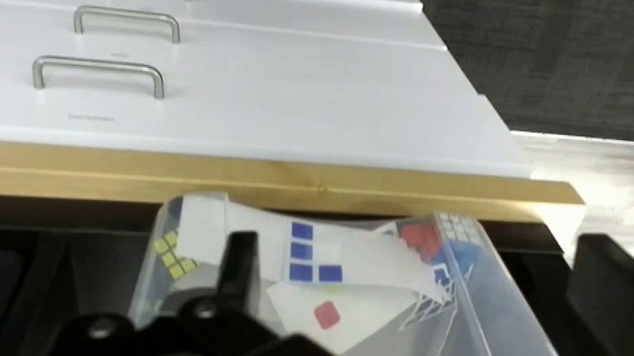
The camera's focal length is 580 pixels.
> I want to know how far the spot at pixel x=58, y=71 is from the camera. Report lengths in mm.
550 millimetres from the camera.
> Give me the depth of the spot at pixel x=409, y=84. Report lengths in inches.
About 25.3 inches from the camera.
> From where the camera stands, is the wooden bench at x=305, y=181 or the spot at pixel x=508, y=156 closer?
The wooden bench at x=305, y=181 is closest.
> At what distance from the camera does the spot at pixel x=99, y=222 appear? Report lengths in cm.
I'd say 41.4 centimetres.
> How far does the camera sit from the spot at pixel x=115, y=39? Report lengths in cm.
The spot at pixel x=115, y=39 sits about 64.0 centimetres away.
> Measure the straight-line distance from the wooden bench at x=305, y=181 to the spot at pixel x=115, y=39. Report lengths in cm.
approx 32.0 centimetres
